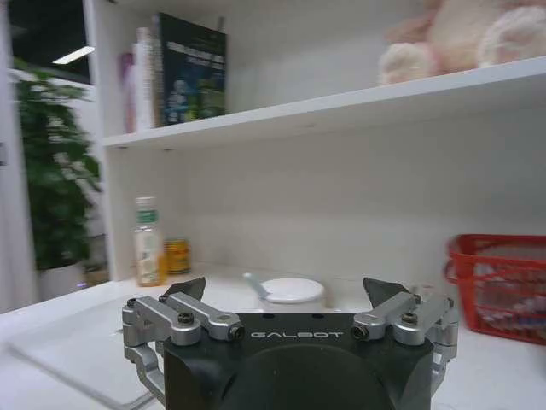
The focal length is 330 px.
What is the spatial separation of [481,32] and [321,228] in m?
0.46

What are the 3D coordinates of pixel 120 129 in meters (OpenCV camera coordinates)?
(-0.366, -0.195, 0.823)

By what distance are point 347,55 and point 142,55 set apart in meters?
0.46

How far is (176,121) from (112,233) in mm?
313

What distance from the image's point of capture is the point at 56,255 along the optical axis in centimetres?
220.3

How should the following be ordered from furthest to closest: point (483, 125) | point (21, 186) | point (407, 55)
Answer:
point (21, 186) > point (483, 125) > point (407, 55)

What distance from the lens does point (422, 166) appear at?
0.63 meters

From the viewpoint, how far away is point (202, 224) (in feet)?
3.18

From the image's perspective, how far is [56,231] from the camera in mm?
2171

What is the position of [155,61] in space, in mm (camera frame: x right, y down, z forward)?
(-249, -322, 731)

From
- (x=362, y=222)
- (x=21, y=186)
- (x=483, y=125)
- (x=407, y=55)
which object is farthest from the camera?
(x=21, y=186)

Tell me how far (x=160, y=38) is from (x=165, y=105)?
0.475 feet

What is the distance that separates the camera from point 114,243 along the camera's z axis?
0.81 meters

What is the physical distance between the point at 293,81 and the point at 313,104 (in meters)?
0.31

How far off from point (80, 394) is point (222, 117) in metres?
0.44

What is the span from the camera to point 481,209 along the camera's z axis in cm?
58.9

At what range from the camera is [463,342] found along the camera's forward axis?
0.45 m

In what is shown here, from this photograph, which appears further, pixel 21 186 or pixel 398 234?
pixel 21 186

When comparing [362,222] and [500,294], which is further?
[362,222]

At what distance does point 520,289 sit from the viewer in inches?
16.61

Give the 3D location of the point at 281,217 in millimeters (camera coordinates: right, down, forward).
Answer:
(30, 23, 820)

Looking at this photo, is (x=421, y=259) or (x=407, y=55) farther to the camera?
(x=421, y=259)

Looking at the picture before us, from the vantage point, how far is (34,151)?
2016 millimetres
